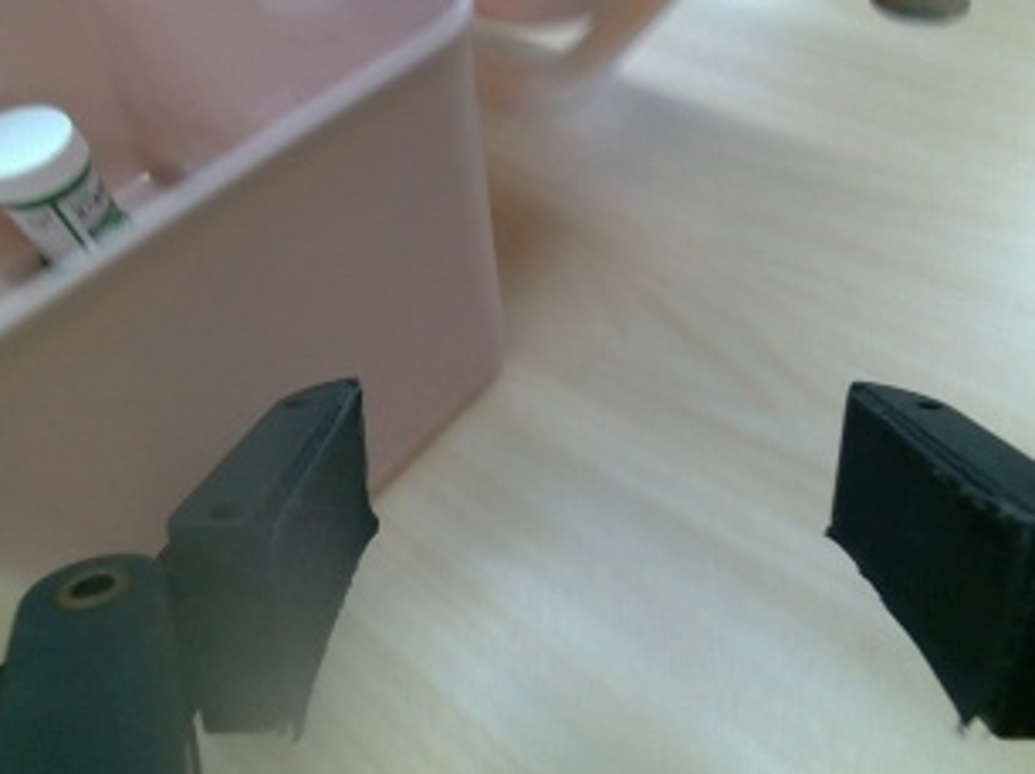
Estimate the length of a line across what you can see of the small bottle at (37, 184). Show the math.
Real size ≈ 3.5 cm
Endpoints: (6, 208), (87, 147)
Apparent size = √((87 - 6)² + (208 - 147)²) = 101 px
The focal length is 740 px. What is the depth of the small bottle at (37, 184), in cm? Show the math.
Distance from the camera = focal length · real size / apparent size = 740 · 3.5 / 101 = 25.6 cm
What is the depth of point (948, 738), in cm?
18.0
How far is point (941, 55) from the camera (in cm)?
34.3
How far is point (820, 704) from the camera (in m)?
0.19
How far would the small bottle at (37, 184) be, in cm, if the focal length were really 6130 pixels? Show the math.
Distance from the camera = focal length · real size / apparent size = 6130 · 3.5 / 101 = 212.4 cm
